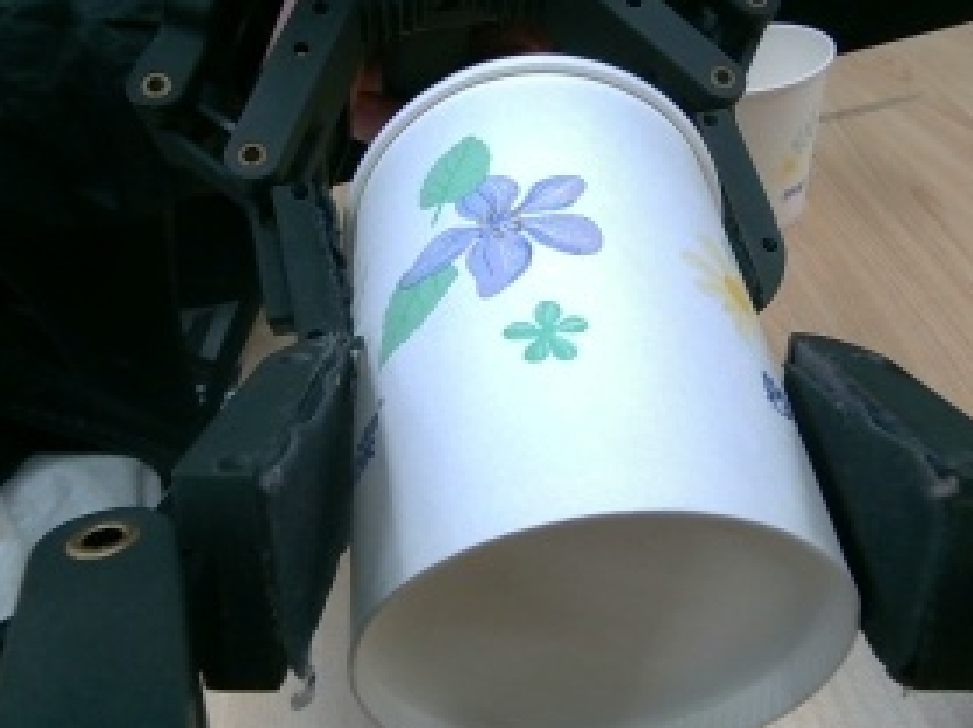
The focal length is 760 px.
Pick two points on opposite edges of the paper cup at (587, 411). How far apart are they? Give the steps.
Physical span ≈ 4.7 cm
Opposite edges: (358, 411), (789, 411)
Span in pixels = 789 − 358 = 431 px
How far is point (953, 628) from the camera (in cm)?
6.9
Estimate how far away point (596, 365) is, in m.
0.074
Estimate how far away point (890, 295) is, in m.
0.325
